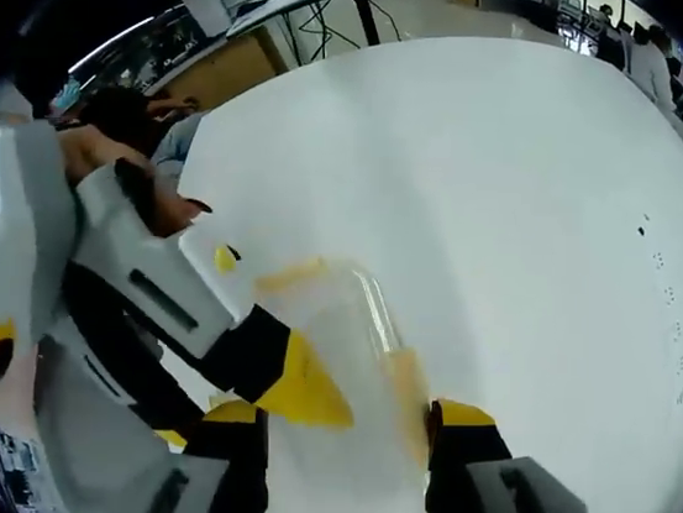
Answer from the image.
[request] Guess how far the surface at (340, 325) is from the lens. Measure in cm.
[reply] 19.8 cm
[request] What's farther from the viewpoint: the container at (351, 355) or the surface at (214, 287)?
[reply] The container at (351, 355)
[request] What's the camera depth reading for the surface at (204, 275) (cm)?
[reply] 6.0 cm
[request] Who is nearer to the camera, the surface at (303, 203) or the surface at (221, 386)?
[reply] The surface at (221, 386)
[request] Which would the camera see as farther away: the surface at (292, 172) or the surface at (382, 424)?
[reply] The surface at (292, 172)
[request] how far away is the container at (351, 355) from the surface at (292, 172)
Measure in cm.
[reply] 20.5 cm
